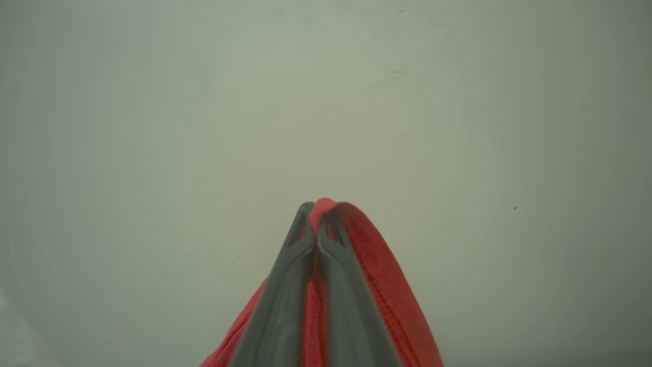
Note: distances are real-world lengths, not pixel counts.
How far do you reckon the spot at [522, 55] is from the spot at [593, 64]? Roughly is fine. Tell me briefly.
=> About 0.11 m, straight-line.
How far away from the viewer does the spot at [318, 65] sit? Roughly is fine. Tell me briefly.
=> Close to 0.46 m.
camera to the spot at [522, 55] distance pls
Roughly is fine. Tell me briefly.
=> It's roughly 0.40 m from the lens.
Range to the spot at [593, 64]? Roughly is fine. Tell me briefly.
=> The camera is 0.37 m from the spot at [593, 64].
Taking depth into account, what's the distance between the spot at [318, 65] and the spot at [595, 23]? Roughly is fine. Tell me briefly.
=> Looks like 0.45 m.
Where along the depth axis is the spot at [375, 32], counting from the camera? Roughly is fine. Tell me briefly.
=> Its depth is about 0.43 m.
